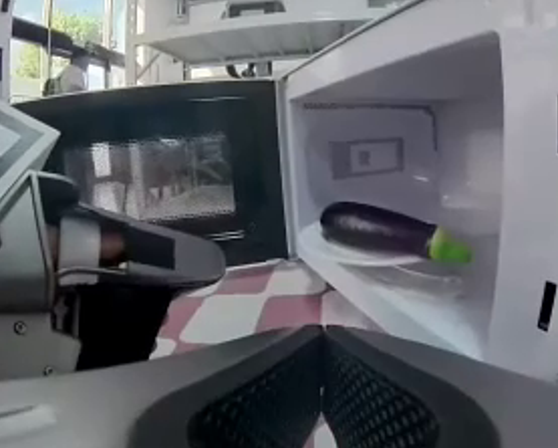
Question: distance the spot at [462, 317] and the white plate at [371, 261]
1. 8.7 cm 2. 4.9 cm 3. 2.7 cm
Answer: 1

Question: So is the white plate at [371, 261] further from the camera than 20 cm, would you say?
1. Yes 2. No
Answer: 1

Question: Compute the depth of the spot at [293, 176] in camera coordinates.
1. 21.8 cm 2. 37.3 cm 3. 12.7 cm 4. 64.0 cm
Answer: 2

